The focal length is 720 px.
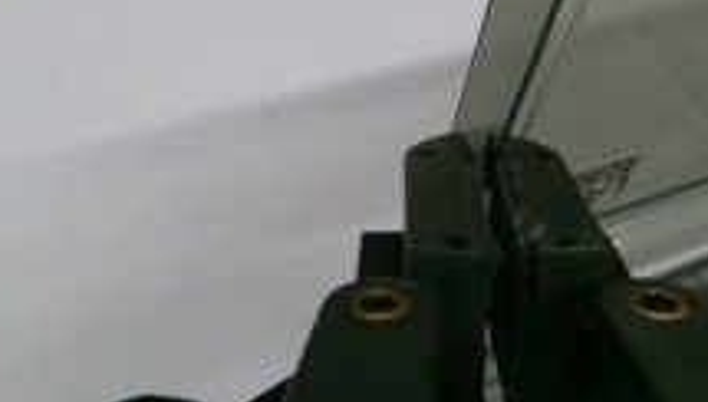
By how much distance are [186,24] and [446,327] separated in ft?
0.588

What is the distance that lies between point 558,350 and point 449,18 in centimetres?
18.6

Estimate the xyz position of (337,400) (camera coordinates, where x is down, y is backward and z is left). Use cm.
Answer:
(1.7, -6.3, 0.1)

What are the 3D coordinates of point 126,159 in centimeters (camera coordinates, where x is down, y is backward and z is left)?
(-1.2, -20.9, 6.3)

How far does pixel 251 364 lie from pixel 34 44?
120 millimetres

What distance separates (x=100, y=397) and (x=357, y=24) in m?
0.139

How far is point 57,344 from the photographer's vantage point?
0.182 meters

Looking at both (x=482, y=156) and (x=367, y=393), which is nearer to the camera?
(x=367, y=393)

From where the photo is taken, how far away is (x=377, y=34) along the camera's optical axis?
9.53 inches

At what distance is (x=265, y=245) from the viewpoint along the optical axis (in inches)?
7.89

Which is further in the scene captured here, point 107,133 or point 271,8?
point 271,8

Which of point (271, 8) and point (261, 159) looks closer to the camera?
point (261, 159)

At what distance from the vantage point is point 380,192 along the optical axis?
21.2 cm

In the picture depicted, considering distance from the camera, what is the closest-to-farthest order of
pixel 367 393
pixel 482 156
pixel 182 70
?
pixel 367 393
pixel 482 156
pixel 182 70

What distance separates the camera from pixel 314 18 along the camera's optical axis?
0.796 ft

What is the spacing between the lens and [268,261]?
0.198 meters

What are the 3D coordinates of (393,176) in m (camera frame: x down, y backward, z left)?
(-0.007, -0.215, -0.012)

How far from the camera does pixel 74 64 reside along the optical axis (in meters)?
0.223

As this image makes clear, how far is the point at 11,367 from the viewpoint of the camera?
0.586 ft

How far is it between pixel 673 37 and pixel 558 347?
86 millimetres

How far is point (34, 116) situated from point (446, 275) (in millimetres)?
167

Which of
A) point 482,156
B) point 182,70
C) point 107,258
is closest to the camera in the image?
point 482,156

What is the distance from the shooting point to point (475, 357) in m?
0.085
